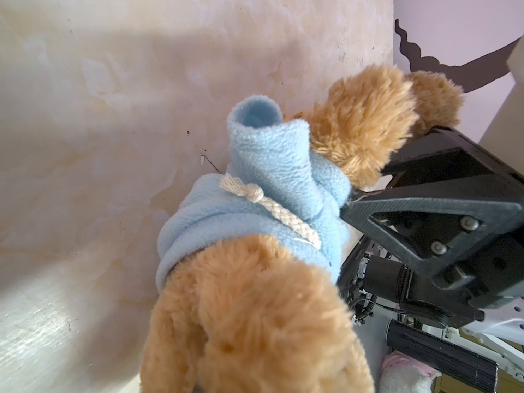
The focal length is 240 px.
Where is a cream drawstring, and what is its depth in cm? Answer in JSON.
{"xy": [232, 185], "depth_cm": 10.8}
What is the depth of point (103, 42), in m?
0.124
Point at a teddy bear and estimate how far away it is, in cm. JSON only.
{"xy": [253, 345], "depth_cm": 6.0}
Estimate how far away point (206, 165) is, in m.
0.177
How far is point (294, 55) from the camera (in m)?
0.245
